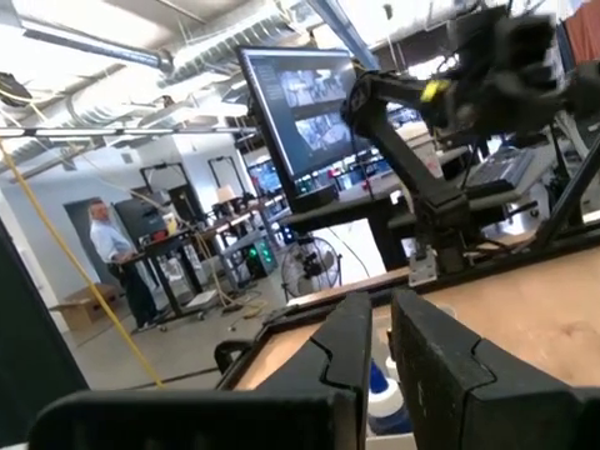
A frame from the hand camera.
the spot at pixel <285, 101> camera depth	1.26 meters.
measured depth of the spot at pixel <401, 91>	0.59 meters.
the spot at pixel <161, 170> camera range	5.12 meters.
